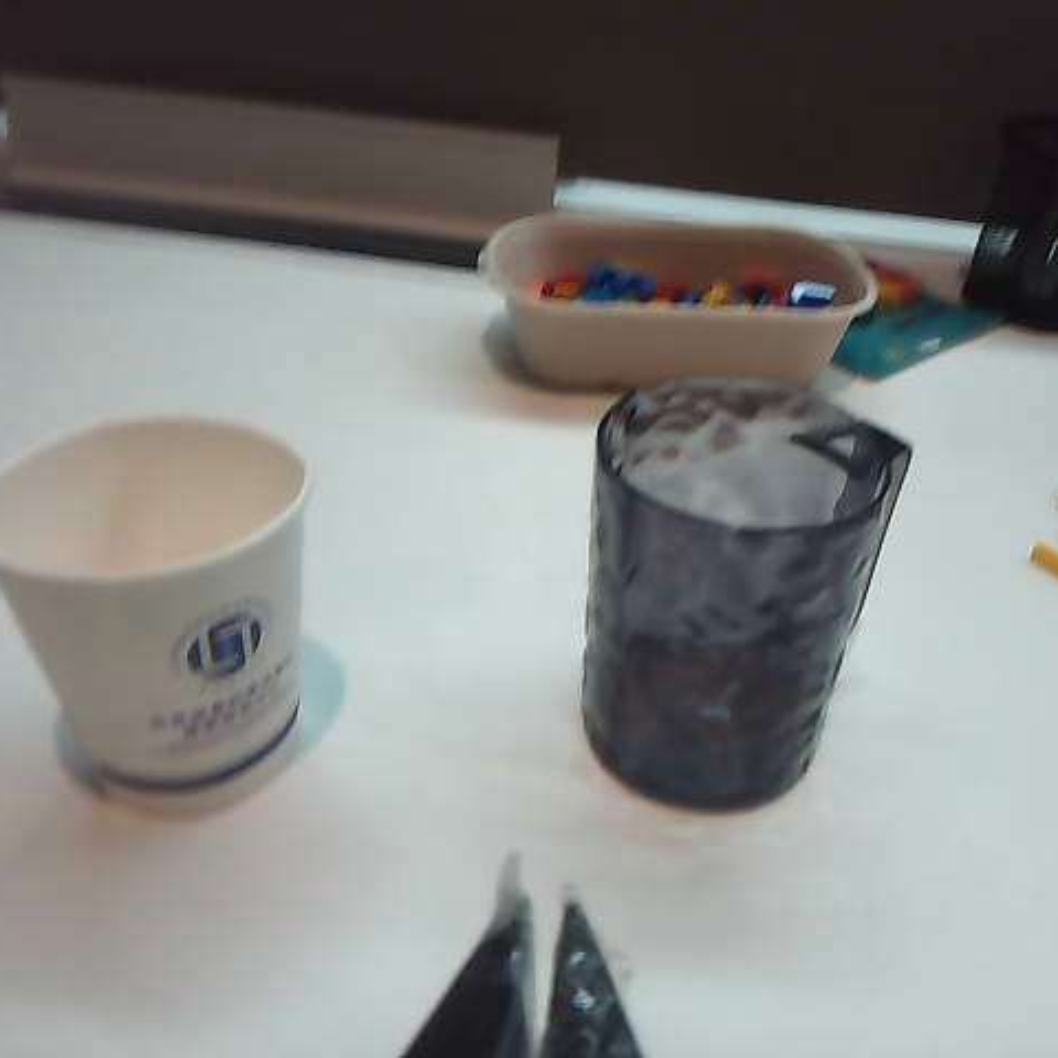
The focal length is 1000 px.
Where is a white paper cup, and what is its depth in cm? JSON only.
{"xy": [139, 541], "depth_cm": 27.6}
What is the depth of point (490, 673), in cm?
31.9
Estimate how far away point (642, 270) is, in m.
0.535
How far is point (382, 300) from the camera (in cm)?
54.2
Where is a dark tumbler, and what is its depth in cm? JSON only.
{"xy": [741, 494], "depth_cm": 30.4}
